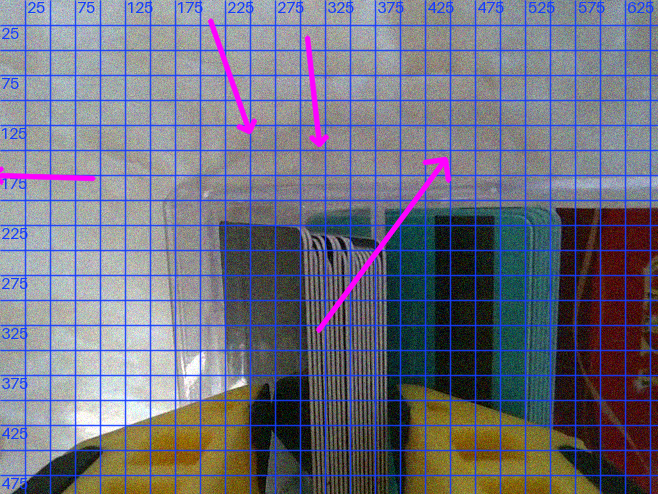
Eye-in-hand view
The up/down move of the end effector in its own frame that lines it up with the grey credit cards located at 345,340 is 0.025 m up.
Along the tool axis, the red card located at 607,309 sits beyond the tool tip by 0.007 m.
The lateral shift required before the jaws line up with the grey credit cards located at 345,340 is 0.002 m right.
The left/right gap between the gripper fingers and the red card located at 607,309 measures 0.063 m right.
